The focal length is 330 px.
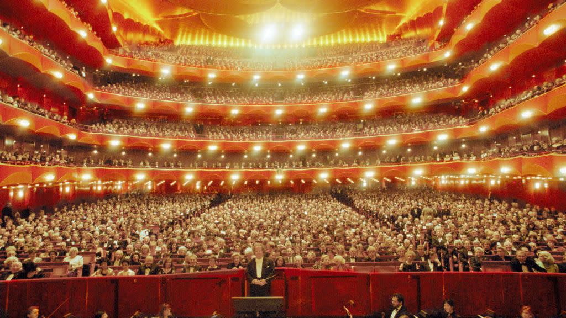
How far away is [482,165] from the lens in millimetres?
23016

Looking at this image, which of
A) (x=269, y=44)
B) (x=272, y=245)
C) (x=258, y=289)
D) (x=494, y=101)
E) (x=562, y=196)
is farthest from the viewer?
(x=269, y=44)

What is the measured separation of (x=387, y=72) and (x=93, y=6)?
25.3 m

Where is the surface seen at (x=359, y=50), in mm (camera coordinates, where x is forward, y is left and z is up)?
(37469, -8645, 12266)

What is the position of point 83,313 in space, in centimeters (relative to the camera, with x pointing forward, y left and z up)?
(569, 342, -265)

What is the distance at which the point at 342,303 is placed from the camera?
5.85 meters

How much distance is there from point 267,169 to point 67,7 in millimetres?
19215

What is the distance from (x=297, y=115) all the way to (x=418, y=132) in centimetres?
1165

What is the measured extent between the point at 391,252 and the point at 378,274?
14.9 ft

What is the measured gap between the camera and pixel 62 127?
22.1 meters

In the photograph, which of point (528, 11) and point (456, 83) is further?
point (456, 83)

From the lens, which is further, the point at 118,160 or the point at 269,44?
the point at 269,44

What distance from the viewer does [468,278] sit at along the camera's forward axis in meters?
5.78

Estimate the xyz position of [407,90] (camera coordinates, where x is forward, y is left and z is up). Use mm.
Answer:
(31266, -11694, 6433)

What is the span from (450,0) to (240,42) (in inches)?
1019

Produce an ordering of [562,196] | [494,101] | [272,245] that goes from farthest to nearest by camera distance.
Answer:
[494,101], [562,196], [272,245]

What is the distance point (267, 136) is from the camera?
32.9 meters

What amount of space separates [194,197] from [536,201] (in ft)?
75.4

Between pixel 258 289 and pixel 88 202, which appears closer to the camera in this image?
pixel 258 289

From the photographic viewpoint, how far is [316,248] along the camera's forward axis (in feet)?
36.7

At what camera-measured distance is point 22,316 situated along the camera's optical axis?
552 cm

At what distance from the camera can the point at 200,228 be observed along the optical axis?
1377cm

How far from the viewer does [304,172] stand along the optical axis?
3112 cm
